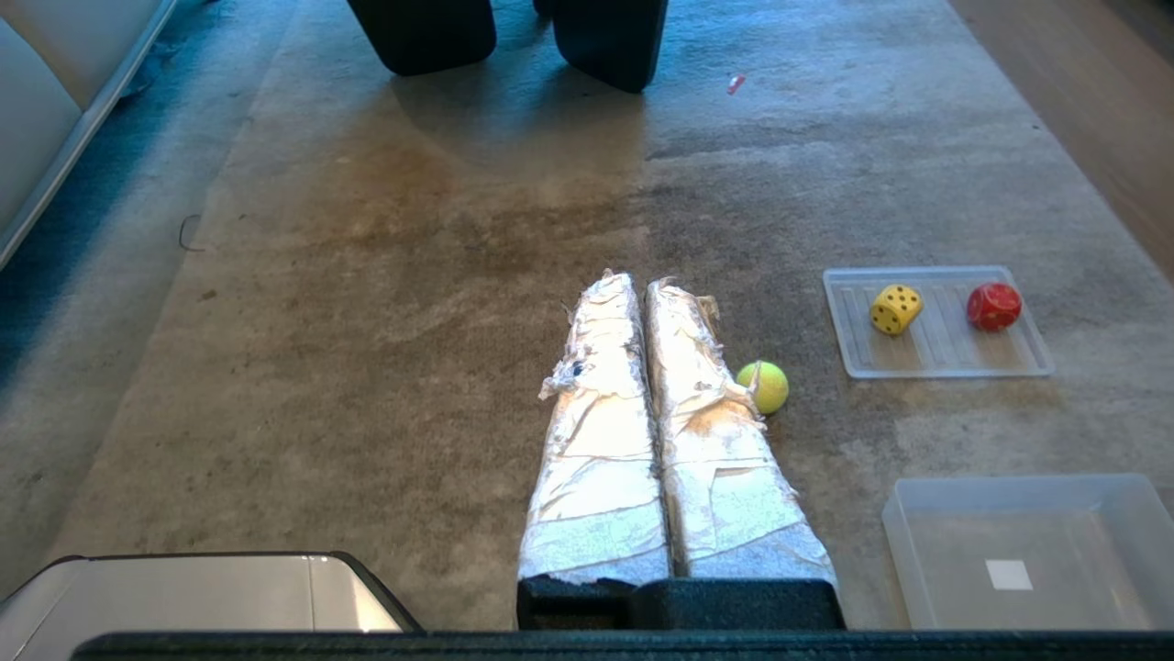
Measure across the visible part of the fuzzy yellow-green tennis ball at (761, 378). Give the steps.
Physical size: about 6.3 cm
Edge pixels: (750, 363), (781, 405)
Apparent size = sqrt((781 - 750)^2 + (405 - 363)^2) = 52 px
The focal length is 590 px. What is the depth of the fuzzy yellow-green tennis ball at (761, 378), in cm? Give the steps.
Distance = focal length * physical size / apparent size = 590 * 6.3 / 52 = 71.5 cm
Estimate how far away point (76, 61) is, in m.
0.937
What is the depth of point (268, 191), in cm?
106.6
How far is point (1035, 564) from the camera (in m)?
0.644
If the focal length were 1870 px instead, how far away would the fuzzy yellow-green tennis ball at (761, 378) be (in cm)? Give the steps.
Distance = focal length * physical size / apparent size = 1870 * 6.3 / 52 = 226.6 cm
